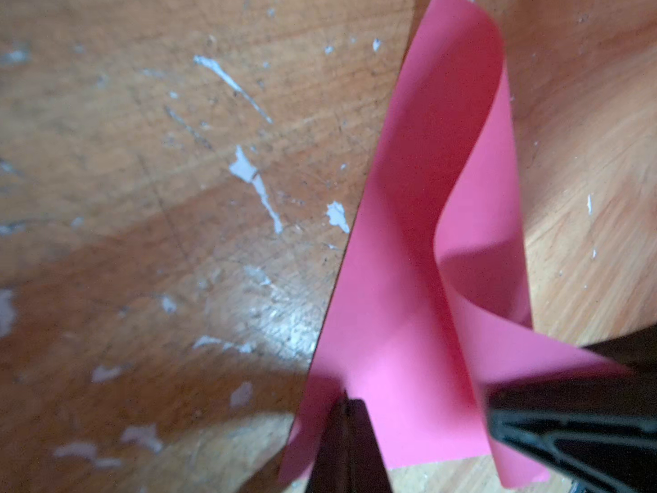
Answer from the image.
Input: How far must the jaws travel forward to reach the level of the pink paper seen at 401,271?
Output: Approximately 2.7 centimeters.
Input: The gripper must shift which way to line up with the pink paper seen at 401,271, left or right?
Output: Right.
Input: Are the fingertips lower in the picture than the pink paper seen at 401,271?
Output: Yes.
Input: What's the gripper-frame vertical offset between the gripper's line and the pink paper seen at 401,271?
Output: Up 3.3 centimeters.
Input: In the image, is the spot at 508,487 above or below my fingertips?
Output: Below.
